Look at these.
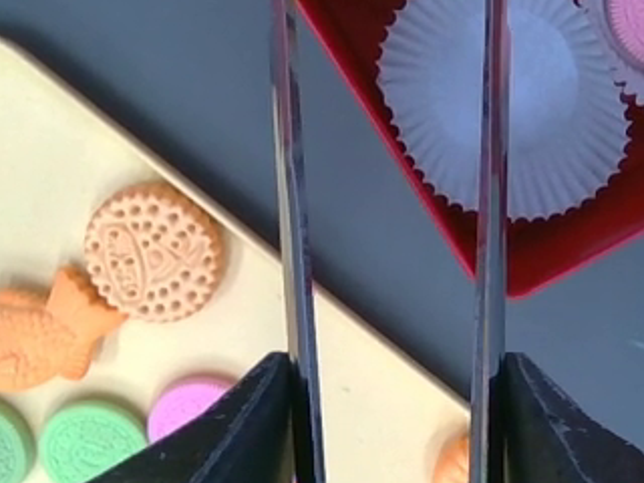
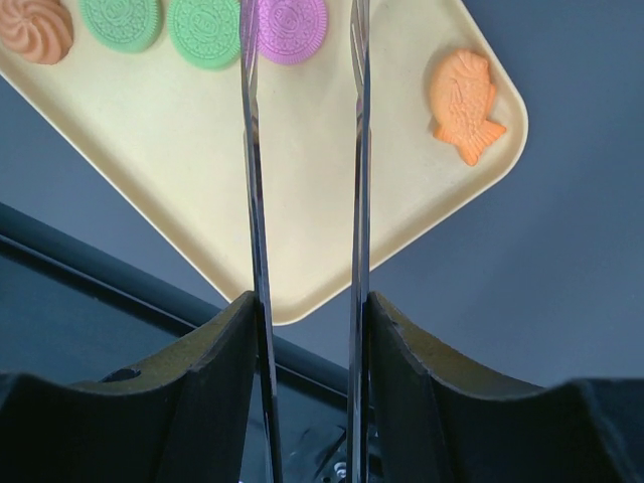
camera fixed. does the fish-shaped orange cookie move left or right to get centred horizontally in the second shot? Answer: left
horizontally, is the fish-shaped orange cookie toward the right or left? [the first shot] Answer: left
